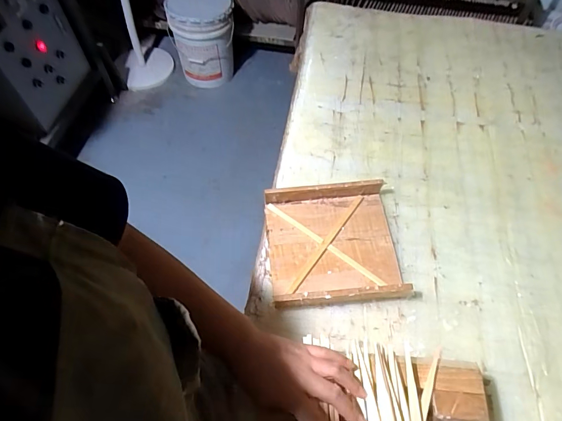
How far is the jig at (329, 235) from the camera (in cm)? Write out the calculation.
Edges: (273, 300), (413, 287)
Physical span ~ 22.4 cm
Span in pixels = sqrt((413 - 273)**2 + (300 - 287)**2) = 141 px
Focal length ~ 380 px
Depth = focal length * physical span / span in pixels = 380 * 22.4 / 141 = 60.4 cm
